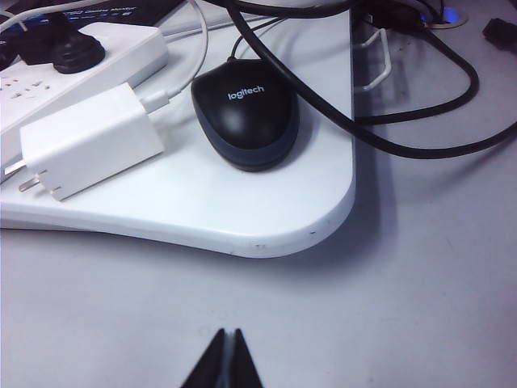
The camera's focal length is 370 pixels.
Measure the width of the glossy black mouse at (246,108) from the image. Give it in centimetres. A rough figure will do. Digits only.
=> 5
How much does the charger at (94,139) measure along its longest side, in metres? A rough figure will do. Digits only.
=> 0.07
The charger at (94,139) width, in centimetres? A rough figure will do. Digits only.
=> 5
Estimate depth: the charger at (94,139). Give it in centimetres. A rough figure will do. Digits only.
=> 20
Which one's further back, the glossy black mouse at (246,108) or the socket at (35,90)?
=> socket
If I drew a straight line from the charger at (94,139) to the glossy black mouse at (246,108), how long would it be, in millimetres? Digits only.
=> 84
